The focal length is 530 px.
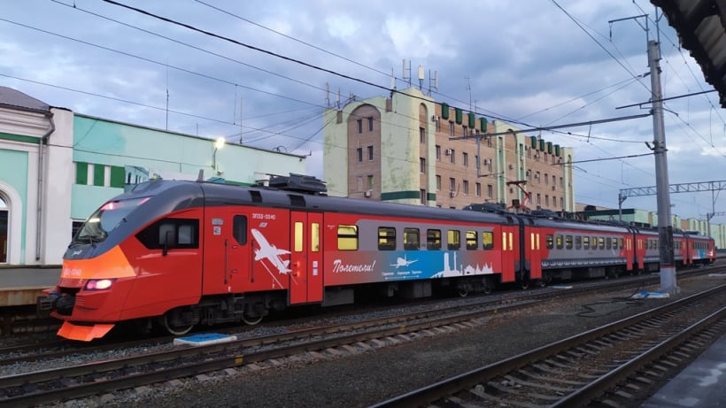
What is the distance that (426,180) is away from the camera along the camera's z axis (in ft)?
149

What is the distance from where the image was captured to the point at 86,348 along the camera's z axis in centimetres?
941

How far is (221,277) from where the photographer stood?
1108 cm

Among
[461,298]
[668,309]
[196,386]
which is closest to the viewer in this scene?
[196,386]

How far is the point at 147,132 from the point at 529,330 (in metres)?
16.9

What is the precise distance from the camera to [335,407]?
6.21 meters

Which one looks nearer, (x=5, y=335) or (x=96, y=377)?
(x=96, y=377)

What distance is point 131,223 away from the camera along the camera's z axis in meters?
9.85

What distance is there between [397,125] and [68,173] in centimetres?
2952

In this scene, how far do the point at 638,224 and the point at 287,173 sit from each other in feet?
92.5

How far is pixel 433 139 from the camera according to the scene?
1812 inches

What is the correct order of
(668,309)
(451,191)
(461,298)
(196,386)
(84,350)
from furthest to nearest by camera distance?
(451,191)
(461,298)
(668,309)
(84,350)
(196,386)

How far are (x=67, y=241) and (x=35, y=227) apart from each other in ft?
3.70

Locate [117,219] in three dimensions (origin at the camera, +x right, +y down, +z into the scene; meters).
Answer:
(-4.75, 0.31, 10.17)

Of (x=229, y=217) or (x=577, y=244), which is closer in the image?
(x=229, y=217)

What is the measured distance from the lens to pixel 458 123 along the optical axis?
163 ft

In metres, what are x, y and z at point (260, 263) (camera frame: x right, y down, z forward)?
(-2.30, 1.34, 11.84)

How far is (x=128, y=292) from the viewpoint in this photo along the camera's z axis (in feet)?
31.2

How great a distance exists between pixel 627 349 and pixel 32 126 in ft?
63.3

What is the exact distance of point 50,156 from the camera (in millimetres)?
18688

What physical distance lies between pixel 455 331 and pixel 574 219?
1874 cm

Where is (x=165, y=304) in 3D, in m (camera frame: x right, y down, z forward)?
(-3.80, 1.94, 10.09)

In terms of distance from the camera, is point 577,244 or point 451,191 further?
point 451,191
